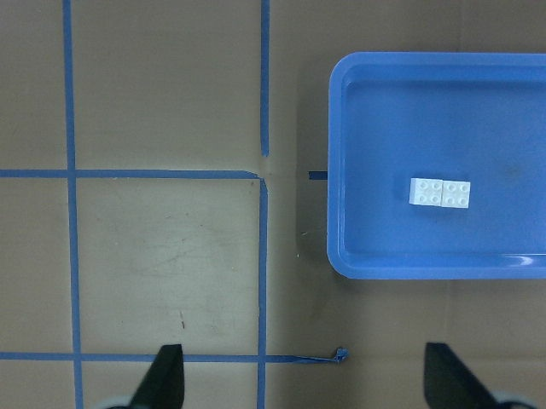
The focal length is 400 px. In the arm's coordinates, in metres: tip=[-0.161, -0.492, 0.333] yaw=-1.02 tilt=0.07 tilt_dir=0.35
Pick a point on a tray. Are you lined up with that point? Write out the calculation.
Tray: at (429, 115)
Spot straight below the gripper: (283, 238)
Offset right in the image ≈ 0.183 m
Offset up in the image ≈ 0.151 m
Image right, in the arm's axes = (cos(yaw), sin(yaw)) = (cos(-1.02), sin(-1.02)) = (0.523, -0.852)
Image up, in the arm's axes = (-sin(yaw), cos(yaw)) = (0.852, 0.523)
Move = offset right × image right + offset up × image up = 0.183 × (0.523, -0.852) + 0.151 × (0.852, 0.523) = (0.224, -0.077) m
Goal = tip + move = (-0.161, -0.492) + (0.224, -0.077) = (0.063, -0.569) m
Length of the move = √(0.224² + (-0.077)²) = 0.237 m
Lined up (within 0.02 m)? 0.237 ≥ 0.02, so no
